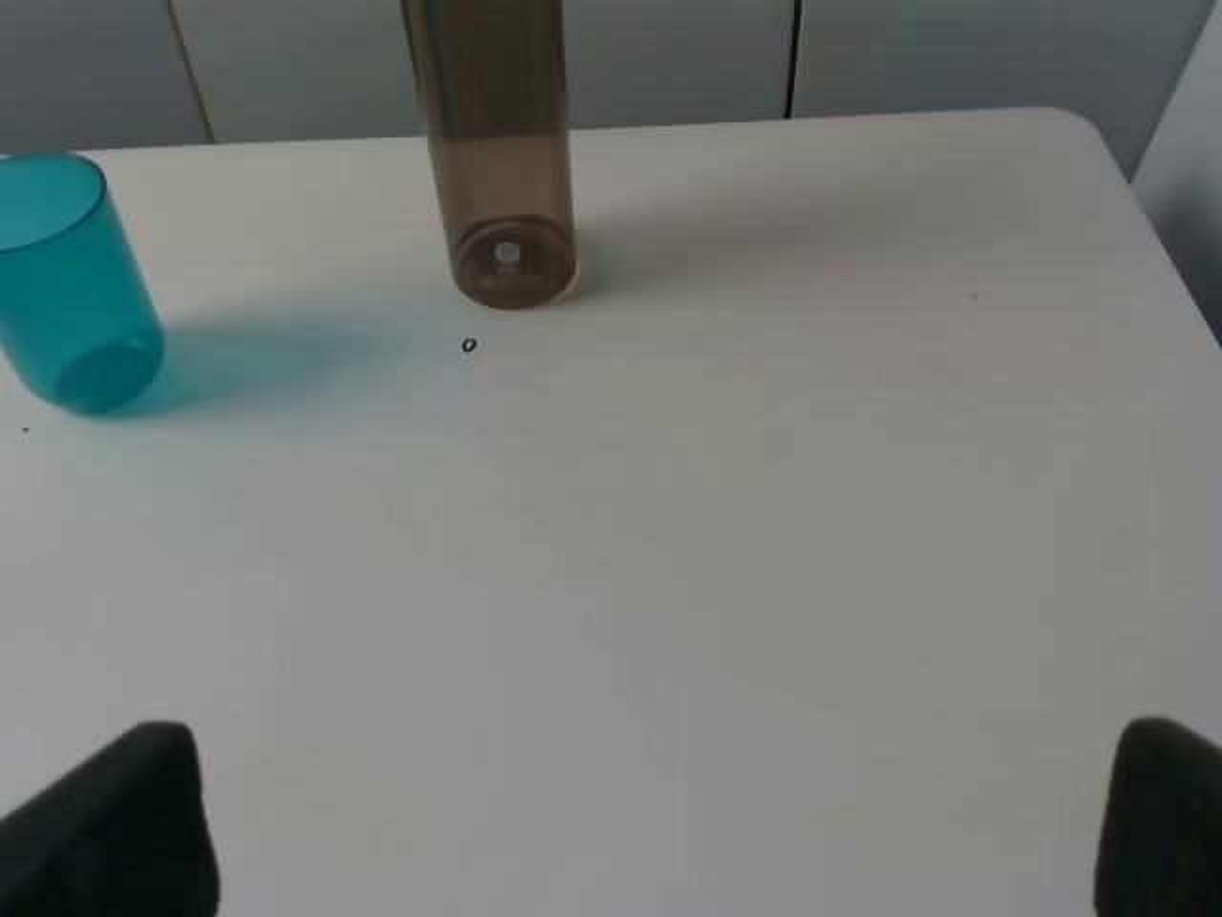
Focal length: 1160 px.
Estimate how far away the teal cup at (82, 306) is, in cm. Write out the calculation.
Physical size ≈ 10.8 cm
Endpoints: (82, 157), (82, 411)
Size in pixels = 411 - 157 = 254 px
Distance = focal length * physical size / size in pixels = 1160 * 10.8 / 254 = 49.3 cm
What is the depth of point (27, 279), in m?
0.46
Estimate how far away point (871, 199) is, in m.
0.62
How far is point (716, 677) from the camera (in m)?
0.42
